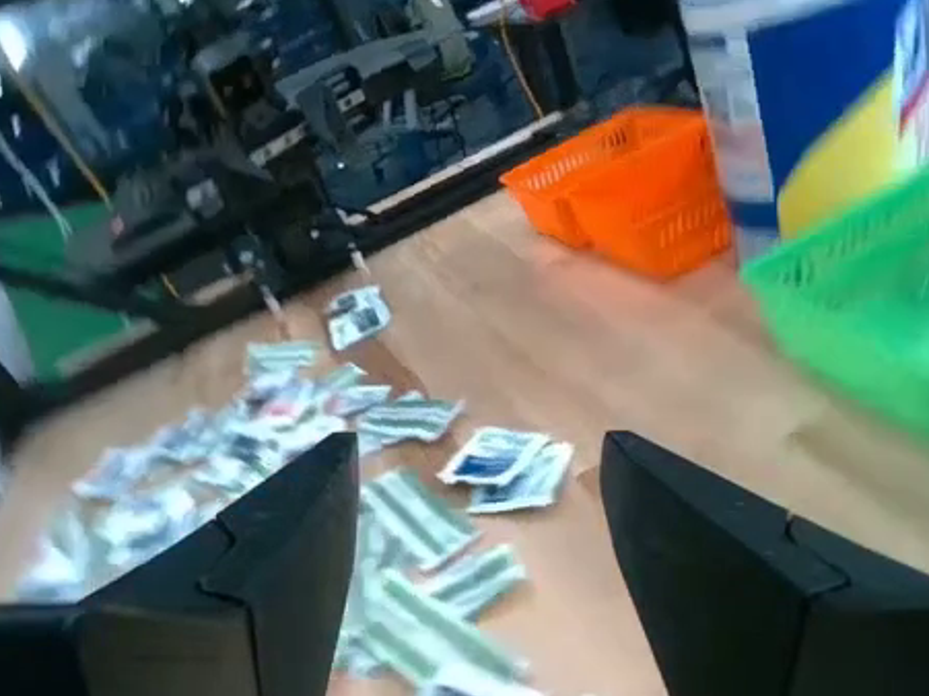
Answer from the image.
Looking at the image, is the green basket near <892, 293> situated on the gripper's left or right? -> right
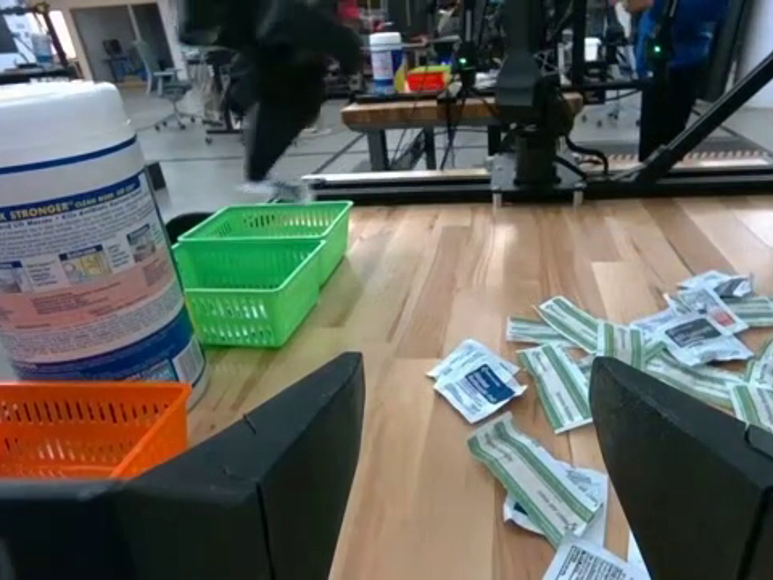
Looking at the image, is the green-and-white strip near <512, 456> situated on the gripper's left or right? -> right
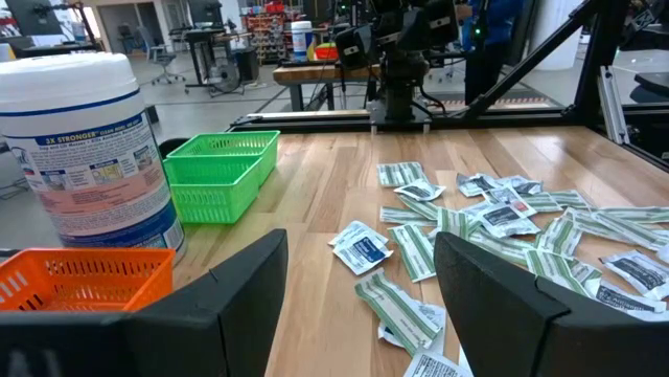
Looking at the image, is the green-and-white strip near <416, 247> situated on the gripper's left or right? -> right
